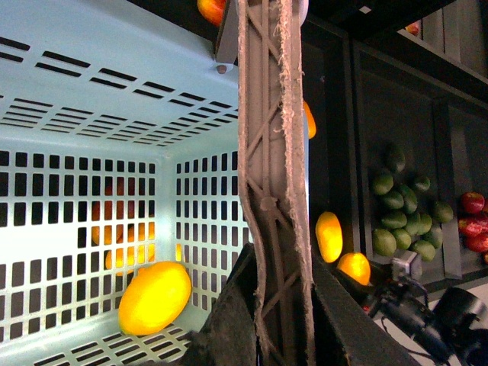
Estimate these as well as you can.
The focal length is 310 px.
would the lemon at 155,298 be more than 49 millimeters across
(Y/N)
Y
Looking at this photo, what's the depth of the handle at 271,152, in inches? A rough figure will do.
The handle at 271,152 sits about 3 inches away.
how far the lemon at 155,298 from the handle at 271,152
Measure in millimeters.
About 301 millimeters apart.
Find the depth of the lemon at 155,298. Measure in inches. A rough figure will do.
Approximately 13 inches.
